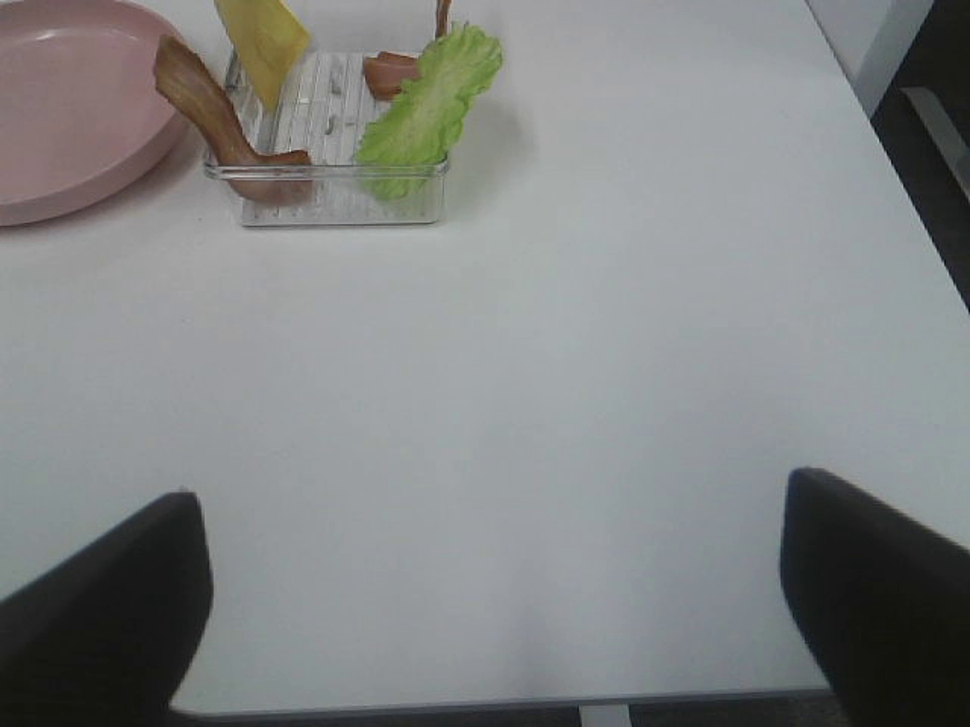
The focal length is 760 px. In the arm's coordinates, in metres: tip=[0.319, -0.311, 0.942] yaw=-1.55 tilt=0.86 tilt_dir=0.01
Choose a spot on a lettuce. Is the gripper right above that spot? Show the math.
Lettuce: pixel (428, 99)
Going straight down, the gripper lands at: (463, 666)
Error right in the picture ≈ -0.024 m
Error up in the picture ≈ 0.303 m
Picture right, in the arm's axes = (cos(yaw), sin(yaw)) = (cos(-1.55), sin(-1.55)) = (0.021, -1.000)
Picture up, in the arm's axes = (-sin(yaw), cos(yaw)) = (1.000, 0.021)
Move = error right * picture right + error up * picture up = -0.024 * (0.021, -1.000) + 0.303 * (1.000, 0.021) = (0.302, 0.030) m
New position = tip + move = (0.319, -0.311) + (0.302, 0.030) = (0.621, -0.281) m
Length of the move = sqrt(0.302^2 + 0.030^2) = 0.303 m
Lined up (within 0.02 m)? 0.303 >= 0.02, so no
